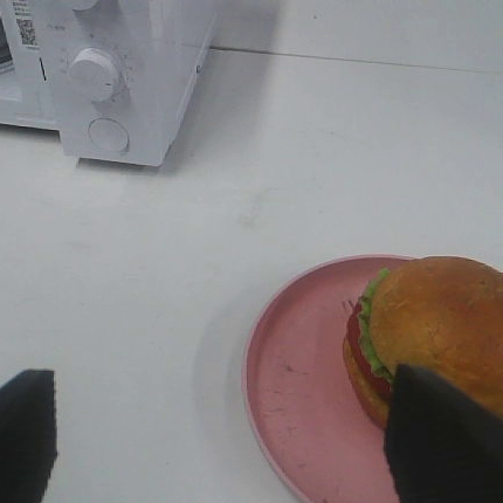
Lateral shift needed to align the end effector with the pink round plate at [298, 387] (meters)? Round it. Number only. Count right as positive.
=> 0.06
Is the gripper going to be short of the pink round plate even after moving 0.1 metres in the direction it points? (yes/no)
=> yes
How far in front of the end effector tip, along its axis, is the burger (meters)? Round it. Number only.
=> 0.17
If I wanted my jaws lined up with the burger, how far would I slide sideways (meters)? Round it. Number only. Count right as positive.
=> 0.13
